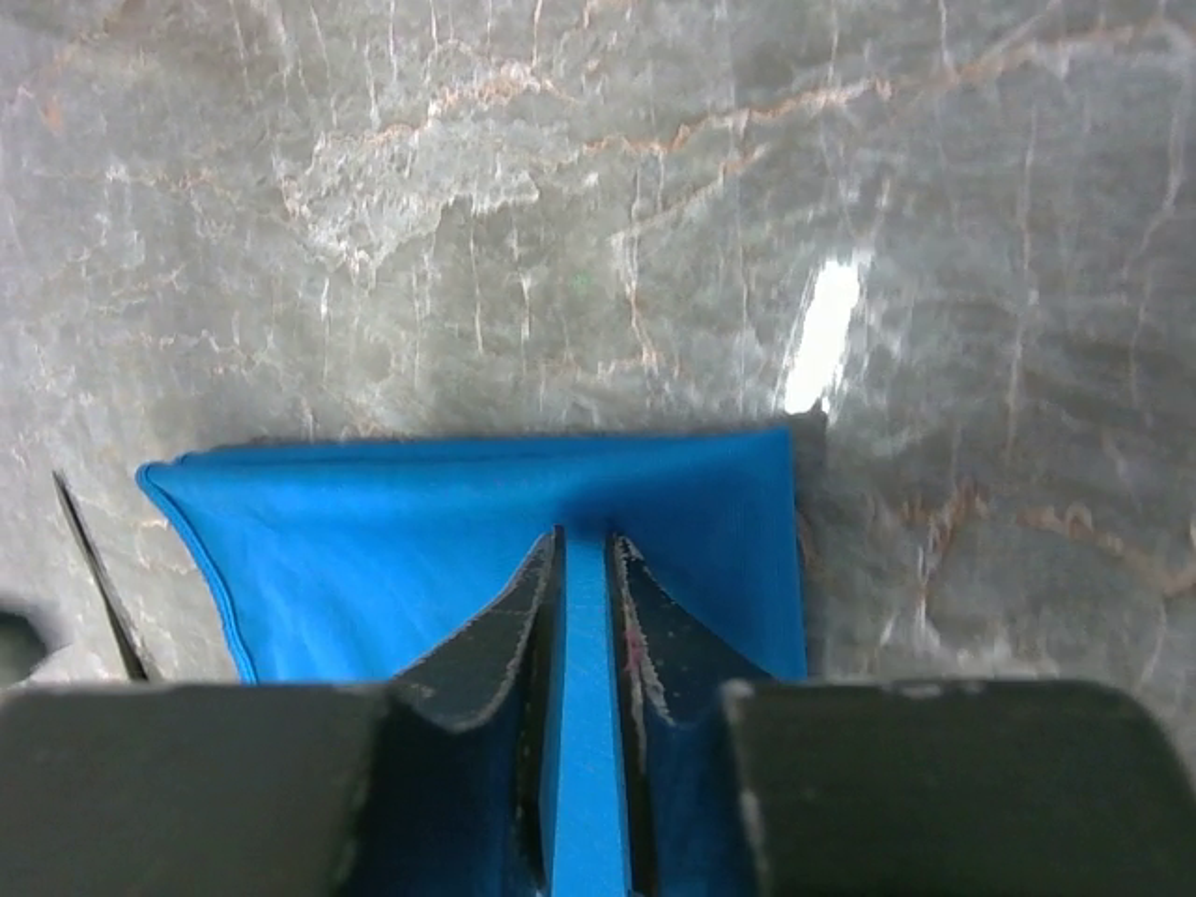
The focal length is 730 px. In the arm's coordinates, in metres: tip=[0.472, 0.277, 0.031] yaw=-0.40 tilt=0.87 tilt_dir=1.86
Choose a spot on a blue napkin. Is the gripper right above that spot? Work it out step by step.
Blue napkin: at (342, 555)
Spot straight below the gripper: (626, 532)
Gap right in the picture ≈ -0.098 m
Gap up in the picture ≈ -0.026 m
Picture right, in the arm's axes = (cos(yaw), sin(yaw)) = (cos(-0.40), sin(-0.40)) = (0.921, -0.389)
Picture up, in the arm's axes = (-sin(yaw), cos(yaw)) = (0.389, 0.921)
Move = gap right × picture right + gap up × picture up = -0.098 × (0.921, -0.389) + (-0.026) × (0.389, 0.921) = (-0.100, 0.014) m
Target = tip + move = (0.472, 0.277) + (-0.100, 0.014) = (0.372, 0.291) m
Length of the move = √((-0.100)² + 0.014²) = 0.101 m
Lined up (within 0.02 m)? 0.101 ≥ 0.02, so no
